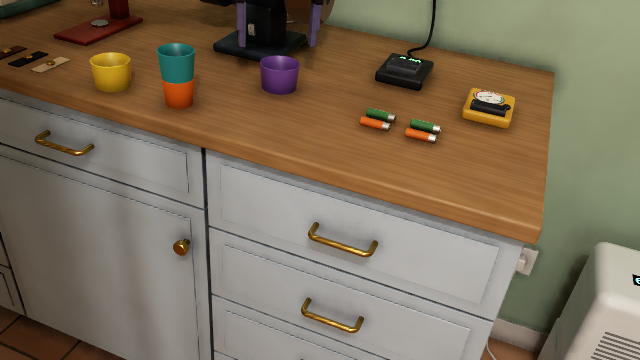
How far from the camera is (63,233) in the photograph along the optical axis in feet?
3.667

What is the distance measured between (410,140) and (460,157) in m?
0.081

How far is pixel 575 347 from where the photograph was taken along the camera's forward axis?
1.123 m

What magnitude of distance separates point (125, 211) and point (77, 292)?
1.103 ft

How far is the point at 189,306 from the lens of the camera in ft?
3.553

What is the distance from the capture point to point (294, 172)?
79.3 cm

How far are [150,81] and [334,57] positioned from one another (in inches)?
14.61

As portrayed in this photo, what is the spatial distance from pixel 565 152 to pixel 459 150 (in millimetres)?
512

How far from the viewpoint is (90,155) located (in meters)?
0.964

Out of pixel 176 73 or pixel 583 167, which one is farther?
pixel 583 167

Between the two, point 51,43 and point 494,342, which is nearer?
point 51,43

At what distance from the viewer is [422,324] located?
0.872m

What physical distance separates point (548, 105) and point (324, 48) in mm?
457

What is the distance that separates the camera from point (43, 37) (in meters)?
1.070

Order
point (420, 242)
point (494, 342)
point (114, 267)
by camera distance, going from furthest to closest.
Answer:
point (494, 342)
point (114, 267)
point (420, 242)

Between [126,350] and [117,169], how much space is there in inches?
20.64

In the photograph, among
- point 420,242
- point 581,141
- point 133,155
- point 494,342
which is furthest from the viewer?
point 494,342

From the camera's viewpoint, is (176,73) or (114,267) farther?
(114,267)

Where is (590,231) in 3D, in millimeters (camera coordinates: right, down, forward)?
(645, 123, 1297)

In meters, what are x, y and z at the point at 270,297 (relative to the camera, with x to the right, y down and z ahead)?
(-0.089, 0.211, 0.977)

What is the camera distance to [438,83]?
104.4 centimetres

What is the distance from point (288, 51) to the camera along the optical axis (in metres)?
1.082

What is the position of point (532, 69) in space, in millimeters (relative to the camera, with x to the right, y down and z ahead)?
(447, -233, 1146)
